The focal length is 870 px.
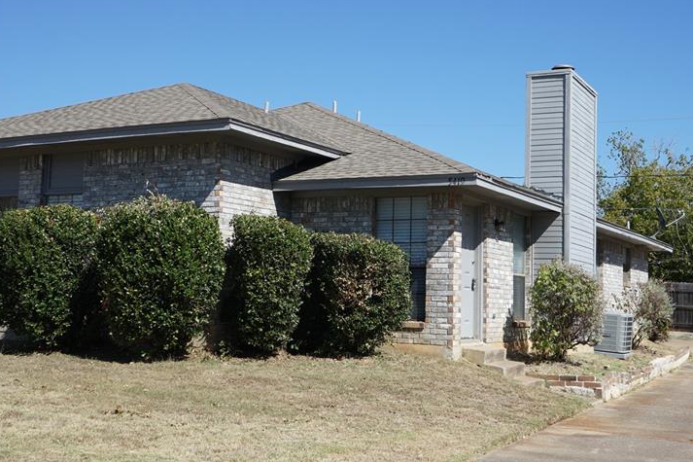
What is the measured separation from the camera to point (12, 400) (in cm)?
962

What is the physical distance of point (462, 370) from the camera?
13485 millimetres

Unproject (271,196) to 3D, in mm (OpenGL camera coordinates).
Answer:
(-1323, 604, -15434)

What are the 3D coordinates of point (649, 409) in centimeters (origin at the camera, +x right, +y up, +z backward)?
(454, -268, -1307)

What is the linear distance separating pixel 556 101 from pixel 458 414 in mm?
9436

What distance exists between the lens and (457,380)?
12.7 m

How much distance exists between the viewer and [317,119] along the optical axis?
1952 centimetres

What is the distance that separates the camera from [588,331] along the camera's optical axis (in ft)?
51.6

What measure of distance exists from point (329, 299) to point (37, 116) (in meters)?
7.95

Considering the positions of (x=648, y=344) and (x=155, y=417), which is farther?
(x=648, y=344)

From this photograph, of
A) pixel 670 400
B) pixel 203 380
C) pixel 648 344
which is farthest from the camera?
pixel 648 344

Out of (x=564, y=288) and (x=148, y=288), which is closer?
(x=148, y=288)

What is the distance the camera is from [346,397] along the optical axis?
1097 cm

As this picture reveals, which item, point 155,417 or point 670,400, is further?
point 670,400

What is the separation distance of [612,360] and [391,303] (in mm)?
6661

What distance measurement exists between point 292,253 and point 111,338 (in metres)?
2.98

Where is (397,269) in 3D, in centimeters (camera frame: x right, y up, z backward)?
(79, -60, -1359)

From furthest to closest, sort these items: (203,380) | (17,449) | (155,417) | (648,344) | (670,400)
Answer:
(648,344), (670,400), (203,380), (155,417), (17,449)

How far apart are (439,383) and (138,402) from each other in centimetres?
437

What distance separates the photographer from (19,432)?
8287mm

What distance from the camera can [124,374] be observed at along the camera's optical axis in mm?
11442

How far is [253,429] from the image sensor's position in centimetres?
914

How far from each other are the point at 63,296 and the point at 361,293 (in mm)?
4361
